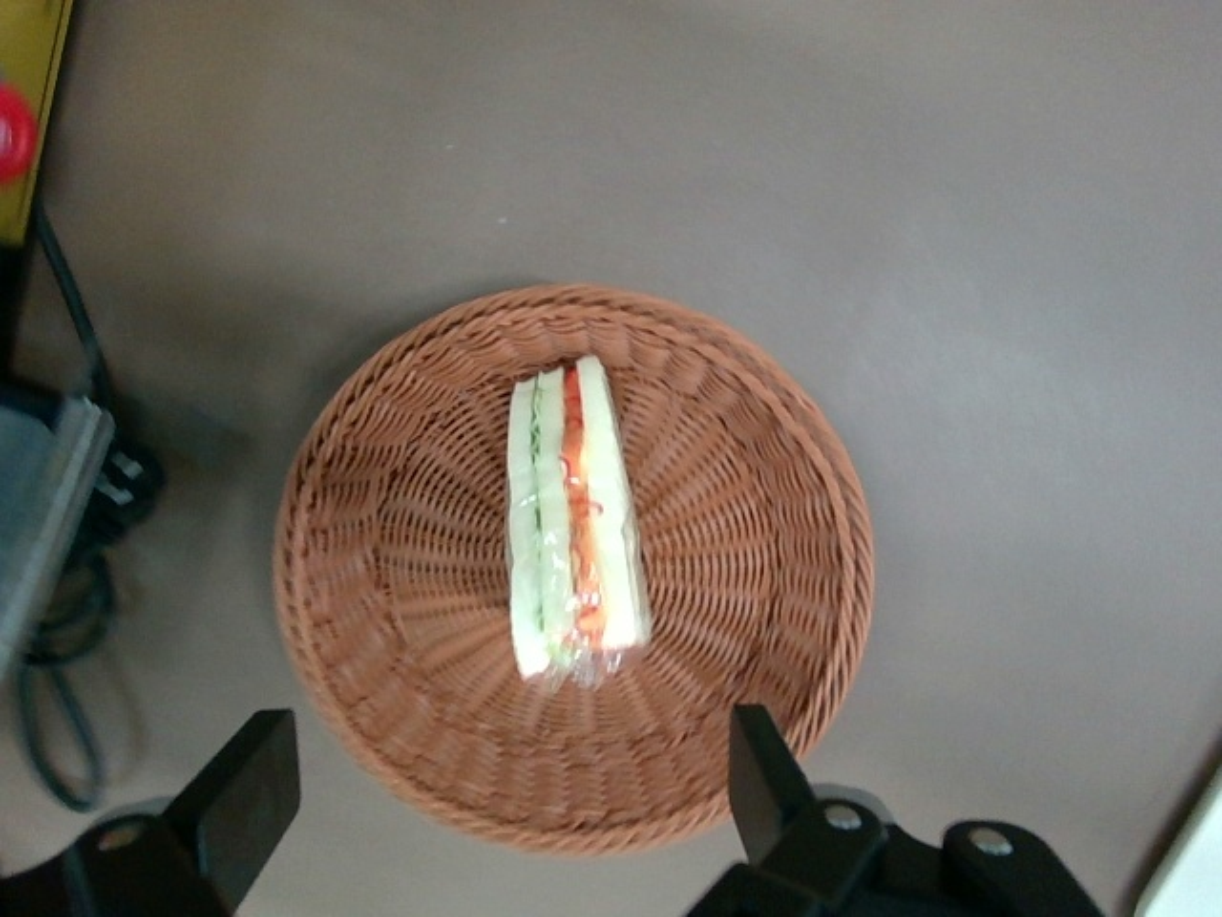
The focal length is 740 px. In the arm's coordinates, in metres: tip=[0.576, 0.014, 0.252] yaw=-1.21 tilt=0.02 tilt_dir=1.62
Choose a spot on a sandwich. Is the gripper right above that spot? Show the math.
Sandwich: at (577, 522)
Spot straight below the gripper: (591, 542)
Error right in the picture ≈ -0.006 m
Error up in the picture ≈ 0.007 m
Picture right, in the arm's axes = (cos(yaw), sin(yaw)) = (cos(-1.21), sin(-1.21)) = (0.353, -0.936)
Picture up, in the arm's axes = (-sin(yaw), cos(yaw)) = (0.936, 0.353)
Move = error right * picture right + error up * picture up = -0.006 * (0.353, -0.936) + 0.007 * (0.936, 0.353) = (0.004, 0.008) m
Goal = tip + move = (0.576, 0.014) + (0.004, 0.008) = (0.580, 0.022) m
Distance to move = sqrt(0.004^2 + 0.008^2) = 0.009 m
Lined up (within 0.02 m)? 0.009 < 0.02, so yes
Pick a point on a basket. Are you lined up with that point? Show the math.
Basket: at (384, 575)
Spot straight below the gripper: (591, 542)
Error right in the picture ≈ -0.118 m
Error up in the picture ≈ -0.044 m
Picture right, in the arm's axes = (cos(yaw), sin(yaw)) = (cos(-1.21), sin(-1.21)) = (0.353, -0.936)
Picture up, in the arm's axes = (-sin(yaw), cos(yaw)) = (0.936, 0.353)
Move = error right * picture right + error up * picture up = -0.118 * (0.353, -0.936) + (-0.044) * (0.936, 0.353) = (-0.083, 0.095) m
Goal = tip + move = (0.576, 0.014) + (-0.083, 0.095) = (0.493, 0.109) m
Distance to move = sqrt((-0.083)^2 + 0.095^2) = 0.126 m
Lined up (within 0.02 m)? 0.126 >= 0.02, so no
